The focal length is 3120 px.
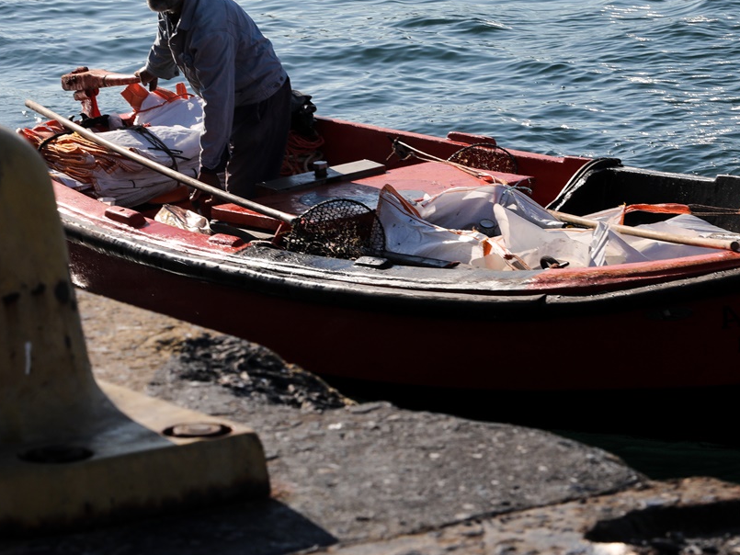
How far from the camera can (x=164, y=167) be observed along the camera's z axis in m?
16.0

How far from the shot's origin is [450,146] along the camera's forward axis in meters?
17.5

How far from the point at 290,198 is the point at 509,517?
30.6 ft

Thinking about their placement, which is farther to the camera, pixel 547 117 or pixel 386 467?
pixel 547 117

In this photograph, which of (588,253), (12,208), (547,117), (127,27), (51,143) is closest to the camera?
(12,208)

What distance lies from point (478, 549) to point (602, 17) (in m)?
20.7

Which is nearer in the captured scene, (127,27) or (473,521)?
(473,521)

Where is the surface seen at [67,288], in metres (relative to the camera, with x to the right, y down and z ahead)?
(-0.71, 0.03, 7.28)

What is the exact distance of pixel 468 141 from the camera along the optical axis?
17.6 meters

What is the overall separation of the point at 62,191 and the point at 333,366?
9.13 feet

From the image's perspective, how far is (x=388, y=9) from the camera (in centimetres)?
2862

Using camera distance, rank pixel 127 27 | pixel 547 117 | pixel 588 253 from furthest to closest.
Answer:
1. pixel 127 27
2. pixel 547 117
3. pixel 588 253

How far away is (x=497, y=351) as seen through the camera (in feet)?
44.1

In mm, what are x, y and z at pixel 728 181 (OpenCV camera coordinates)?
(1717, -460, 14958)

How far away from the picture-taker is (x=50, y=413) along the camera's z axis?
23.9 feet

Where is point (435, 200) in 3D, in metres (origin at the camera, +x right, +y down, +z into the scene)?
(0.32, -0.37, 15.13)

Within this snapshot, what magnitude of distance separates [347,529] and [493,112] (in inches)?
655

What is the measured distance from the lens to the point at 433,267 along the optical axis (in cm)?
1404

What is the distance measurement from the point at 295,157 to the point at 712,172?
3.86m

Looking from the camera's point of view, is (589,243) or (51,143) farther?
(51,143)

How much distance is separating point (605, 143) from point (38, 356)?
15.3 m

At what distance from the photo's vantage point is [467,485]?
7715 millimetres

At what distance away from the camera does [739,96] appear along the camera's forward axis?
77.4ft
